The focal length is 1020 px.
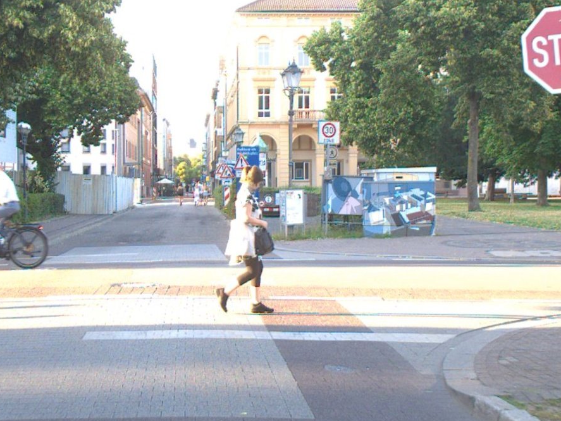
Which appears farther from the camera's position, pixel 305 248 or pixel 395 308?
pixel 305 248

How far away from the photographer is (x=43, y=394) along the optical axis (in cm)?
752

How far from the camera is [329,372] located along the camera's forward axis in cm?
853

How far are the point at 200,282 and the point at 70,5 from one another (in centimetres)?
1251

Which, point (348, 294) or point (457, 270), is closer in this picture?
point (348, 294)

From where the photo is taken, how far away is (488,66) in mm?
37993

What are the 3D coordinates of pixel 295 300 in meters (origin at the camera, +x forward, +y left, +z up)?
(13.21, -0.20, -1.10)

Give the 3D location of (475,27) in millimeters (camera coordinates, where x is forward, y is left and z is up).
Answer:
(36414, -6844, 6138)

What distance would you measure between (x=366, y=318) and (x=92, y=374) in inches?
167

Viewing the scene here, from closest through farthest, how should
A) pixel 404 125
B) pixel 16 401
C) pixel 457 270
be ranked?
pixel 16 401, pixel 457 270, pixel 404 125

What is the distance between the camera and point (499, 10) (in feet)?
133

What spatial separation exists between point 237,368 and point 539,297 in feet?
21.8

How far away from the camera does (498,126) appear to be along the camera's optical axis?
43.6m

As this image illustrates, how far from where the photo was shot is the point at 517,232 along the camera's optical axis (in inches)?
1097

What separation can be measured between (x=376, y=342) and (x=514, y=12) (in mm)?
29847

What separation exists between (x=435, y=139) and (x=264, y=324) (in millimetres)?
58735

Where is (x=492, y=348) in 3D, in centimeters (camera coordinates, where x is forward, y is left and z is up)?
(983, -200, -124)

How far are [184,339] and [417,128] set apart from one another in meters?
52.0

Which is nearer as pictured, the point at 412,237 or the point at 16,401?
the point at 16,401

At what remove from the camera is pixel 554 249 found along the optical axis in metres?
22.3

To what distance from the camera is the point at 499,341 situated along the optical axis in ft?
34.6

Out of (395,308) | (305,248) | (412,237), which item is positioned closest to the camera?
(395,308)

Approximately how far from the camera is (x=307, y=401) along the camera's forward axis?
743cm
